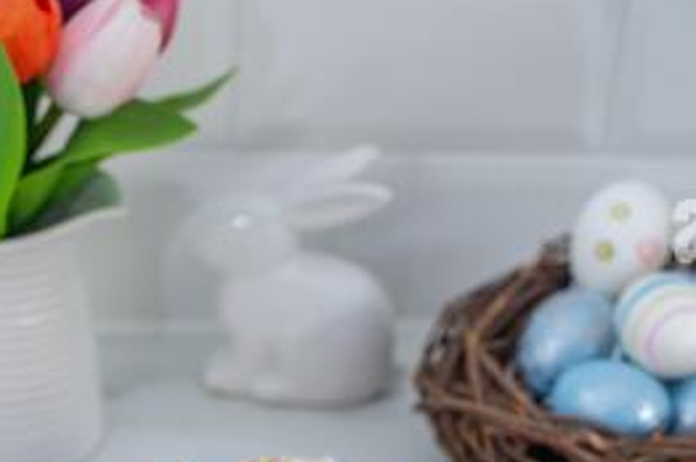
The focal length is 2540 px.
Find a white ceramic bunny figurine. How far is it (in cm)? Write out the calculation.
Position in the image: (298, 293)
Endpoints: (293, 189), (304, 404)
Apparent size = sqrt((304 - 293)**2 + (404 - 189)**2) = 215 px
Physical size ~ 11.0 cm
Distance from the camera = focal length * physical size / apparent size = 2540 * 11.0 / 215 = 130.0 cm
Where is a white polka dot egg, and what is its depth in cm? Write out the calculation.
Position in the image: (620, 237)
Endpoints: (585, 285), (657, 189)
Apparent size = sqrt((657 - 585)**2 + (285 - 189)**2) = 120 px
Physical size ~ 5.7 cm
Distance from the camera = focal length * physical size / apparent size = 2540 * 5.7 / 120 = 120.7 cm
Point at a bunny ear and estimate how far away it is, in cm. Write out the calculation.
Position in the image: (336, 205)
Endpoints: (285, 216), (391, 195)
Apparent size = sqrt((391 - 285)**2 + (216 - 195)**2) = 108 px
Physical size ~ 5.4 cm
Distance from the camera = focal length * physical size / apparent size = 2540 * 5.4 / 108 = 127.0 cm
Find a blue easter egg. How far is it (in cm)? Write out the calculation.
Position in the image: (612, 396)
Endpoints: (556, 386), (670, 410)
Apparent size = sqrt((670 - 556)**2 + (410 - 386)**2) = 116 px
Physical size ~ 5.3 cm
Distance from the camera = focal length * physical size / apparent size = 2540 * 5.3 / 116 = 116.1 cm
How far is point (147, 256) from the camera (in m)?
1.348
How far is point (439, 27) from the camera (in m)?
1.273
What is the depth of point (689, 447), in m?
1.119
